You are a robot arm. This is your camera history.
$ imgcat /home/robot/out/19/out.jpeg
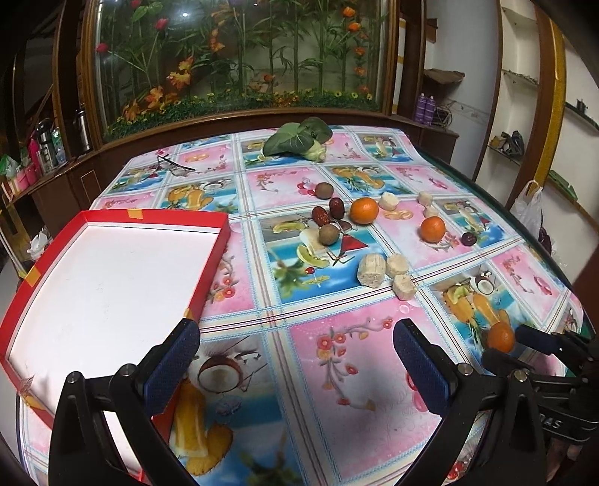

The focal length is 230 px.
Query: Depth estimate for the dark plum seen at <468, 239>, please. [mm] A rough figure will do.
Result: 239 millimetres
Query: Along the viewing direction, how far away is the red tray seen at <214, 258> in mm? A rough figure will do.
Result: 193 millimetres
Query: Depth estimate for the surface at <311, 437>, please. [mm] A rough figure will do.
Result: 107 millimetres
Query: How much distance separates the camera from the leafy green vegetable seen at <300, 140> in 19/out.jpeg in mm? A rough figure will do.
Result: 392 millimetres
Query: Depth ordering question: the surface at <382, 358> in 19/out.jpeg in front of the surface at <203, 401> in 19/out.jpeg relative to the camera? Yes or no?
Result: no
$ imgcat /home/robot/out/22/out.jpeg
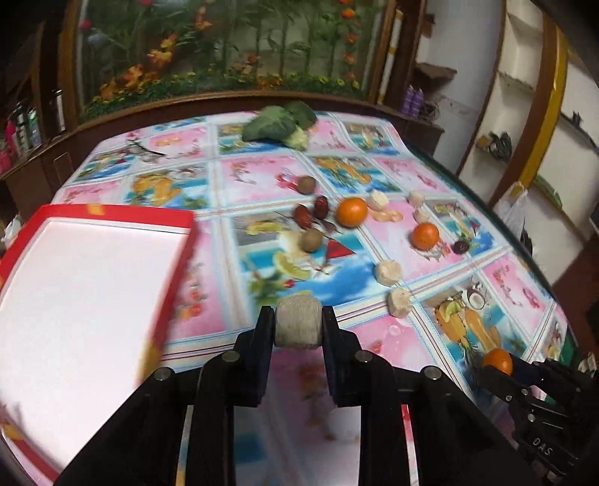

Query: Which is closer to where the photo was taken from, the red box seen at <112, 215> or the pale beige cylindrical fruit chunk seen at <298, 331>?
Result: the pale beige cylindrical fruit chunk
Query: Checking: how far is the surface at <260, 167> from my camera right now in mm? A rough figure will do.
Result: 310 millimetres
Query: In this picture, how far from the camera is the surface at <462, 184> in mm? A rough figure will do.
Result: 397 millimetres
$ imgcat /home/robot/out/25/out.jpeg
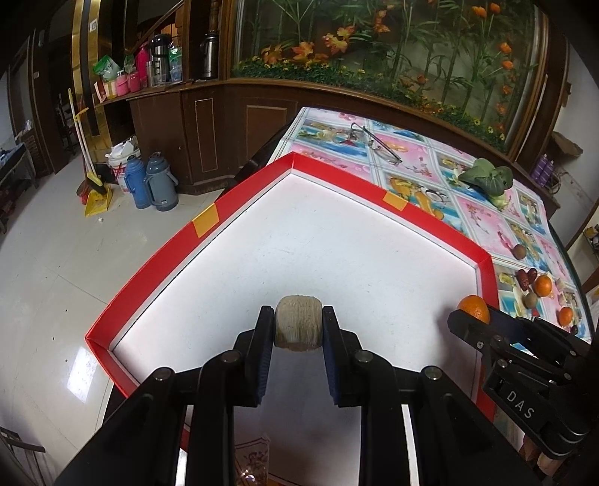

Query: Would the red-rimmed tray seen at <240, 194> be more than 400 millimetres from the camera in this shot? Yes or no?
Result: no
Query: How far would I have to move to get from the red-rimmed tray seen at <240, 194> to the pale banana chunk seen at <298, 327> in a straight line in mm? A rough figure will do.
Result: 125 millimetres
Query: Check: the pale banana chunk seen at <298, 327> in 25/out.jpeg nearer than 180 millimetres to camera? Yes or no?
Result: yes
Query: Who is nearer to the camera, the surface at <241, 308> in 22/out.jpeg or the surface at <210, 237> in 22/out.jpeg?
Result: the surface at <241, 308> in 22/out.jpeg
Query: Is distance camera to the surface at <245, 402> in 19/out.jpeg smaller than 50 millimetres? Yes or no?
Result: no
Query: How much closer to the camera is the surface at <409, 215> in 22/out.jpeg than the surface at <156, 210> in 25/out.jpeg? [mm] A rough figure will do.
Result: 965 millimetres
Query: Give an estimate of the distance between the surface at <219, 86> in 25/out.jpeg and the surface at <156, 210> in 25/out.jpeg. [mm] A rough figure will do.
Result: 834 millimetres
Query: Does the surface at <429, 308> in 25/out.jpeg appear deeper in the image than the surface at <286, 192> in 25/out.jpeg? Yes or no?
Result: no
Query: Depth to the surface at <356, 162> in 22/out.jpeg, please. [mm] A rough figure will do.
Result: 371 millimetres
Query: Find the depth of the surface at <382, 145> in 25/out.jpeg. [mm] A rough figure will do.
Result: 375 millimetres
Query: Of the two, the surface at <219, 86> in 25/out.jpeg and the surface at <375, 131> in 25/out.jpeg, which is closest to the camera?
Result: the surface at <375, 131> in 25/out.jpeg
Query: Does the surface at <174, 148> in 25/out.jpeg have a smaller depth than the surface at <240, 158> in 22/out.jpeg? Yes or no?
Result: no
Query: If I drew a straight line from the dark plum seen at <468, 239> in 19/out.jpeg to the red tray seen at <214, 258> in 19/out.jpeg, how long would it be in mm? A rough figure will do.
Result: 299 millimetres
